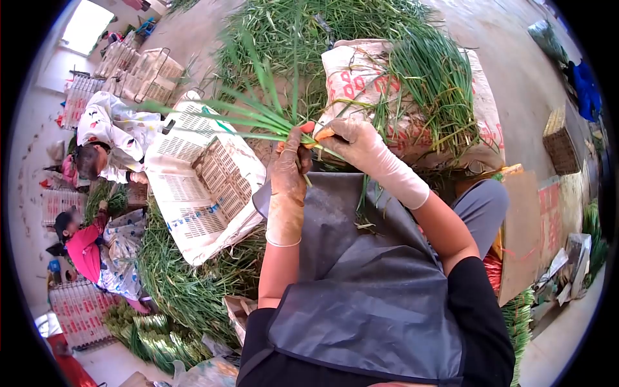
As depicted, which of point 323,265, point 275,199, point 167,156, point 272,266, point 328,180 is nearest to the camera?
point 275,199

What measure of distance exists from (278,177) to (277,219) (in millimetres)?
71

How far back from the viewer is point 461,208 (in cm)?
43.1

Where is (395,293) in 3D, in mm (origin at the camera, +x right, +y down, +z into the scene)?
(123, 144, 248)

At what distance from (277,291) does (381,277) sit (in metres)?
0.199

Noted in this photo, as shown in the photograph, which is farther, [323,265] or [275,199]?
[323,265]

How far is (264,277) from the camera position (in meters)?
0.364

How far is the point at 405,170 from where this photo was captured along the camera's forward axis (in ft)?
0.935

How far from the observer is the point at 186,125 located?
0.840 m

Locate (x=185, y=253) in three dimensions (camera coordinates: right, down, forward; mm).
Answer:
(-512, 231, 659)

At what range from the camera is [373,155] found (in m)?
0.274

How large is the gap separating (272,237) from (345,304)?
6.72 inches

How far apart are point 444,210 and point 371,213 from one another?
232 millimetres

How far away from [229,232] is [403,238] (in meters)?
0.542

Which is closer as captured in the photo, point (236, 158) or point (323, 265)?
point (323, 265)

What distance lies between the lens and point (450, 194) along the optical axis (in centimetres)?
78.5

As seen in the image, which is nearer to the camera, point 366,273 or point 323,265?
point 366,273

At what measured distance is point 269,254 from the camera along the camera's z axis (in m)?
0.356

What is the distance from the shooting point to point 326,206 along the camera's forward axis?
485 mm

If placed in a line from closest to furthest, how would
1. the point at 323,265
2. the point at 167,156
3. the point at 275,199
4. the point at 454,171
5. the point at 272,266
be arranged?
the point at 275,199, the point at 272,266, the point at 323,265, the point at 454,171, the point at 167,156

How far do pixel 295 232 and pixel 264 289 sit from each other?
14.0 cm

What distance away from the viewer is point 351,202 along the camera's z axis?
51.4 centimetres

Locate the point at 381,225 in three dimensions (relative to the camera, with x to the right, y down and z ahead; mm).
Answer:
(183, 77, 491)
